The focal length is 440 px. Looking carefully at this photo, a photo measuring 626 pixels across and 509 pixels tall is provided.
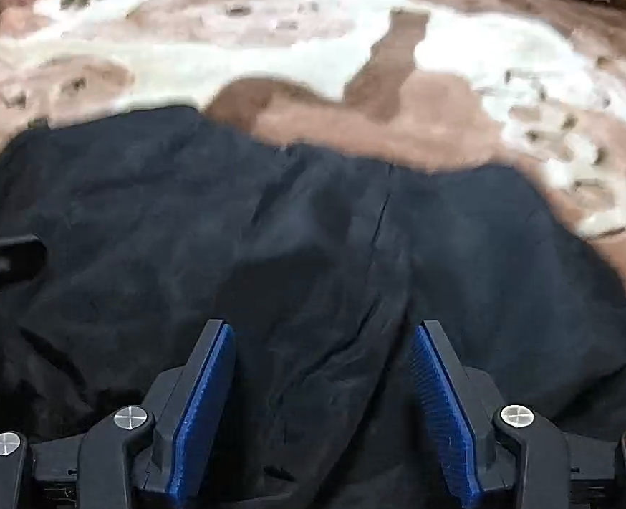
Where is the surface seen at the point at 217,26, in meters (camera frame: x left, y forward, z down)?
(0.139, 0.564, -0.323)

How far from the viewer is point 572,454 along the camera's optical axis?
72mm

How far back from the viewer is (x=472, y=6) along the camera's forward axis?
0.647 meters

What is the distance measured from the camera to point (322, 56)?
1.596ft

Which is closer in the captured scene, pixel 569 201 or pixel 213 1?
pixel 569 201

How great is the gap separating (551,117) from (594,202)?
141 millimetres

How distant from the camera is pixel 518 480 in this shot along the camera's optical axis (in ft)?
0.208

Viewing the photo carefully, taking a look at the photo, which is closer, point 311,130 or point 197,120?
point 197,120

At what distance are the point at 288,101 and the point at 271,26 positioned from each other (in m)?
0.233

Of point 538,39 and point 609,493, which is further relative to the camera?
point 538,39

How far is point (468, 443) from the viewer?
0.075 metres

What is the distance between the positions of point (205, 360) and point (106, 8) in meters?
0.784

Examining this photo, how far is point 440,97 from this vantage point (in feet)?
1.411

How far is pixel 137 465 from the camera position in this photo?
0.071 metres

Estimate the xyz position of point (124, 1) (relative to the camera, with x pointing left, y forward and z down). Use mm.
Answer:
(347, 657, -451)

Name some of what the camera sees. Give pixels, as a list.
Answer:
- garment (294, 257)

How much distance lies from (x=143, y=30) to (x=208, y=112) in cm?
30.4

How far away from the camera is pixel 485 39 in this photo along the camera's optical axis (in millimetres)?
555
